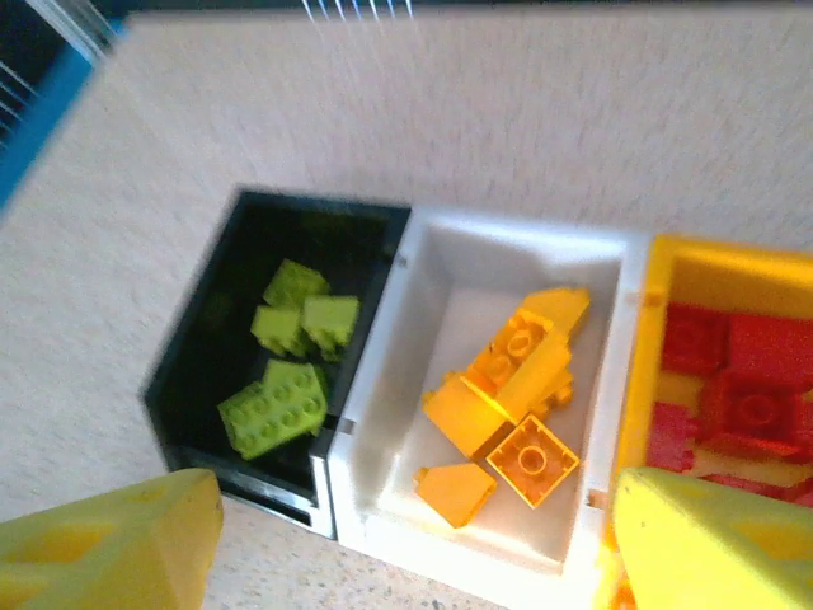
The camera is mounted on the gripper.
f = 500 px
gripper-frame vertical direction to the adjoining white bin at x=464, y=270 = down
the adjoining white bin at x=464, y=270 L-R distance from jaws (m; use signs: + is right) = 0.031
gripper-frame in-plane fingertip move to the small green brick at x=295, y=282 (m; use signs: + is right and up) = (-0.080, -0.062)
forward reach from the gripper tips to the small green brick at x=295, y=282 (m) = 0.245
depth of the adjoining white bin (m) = 0.298
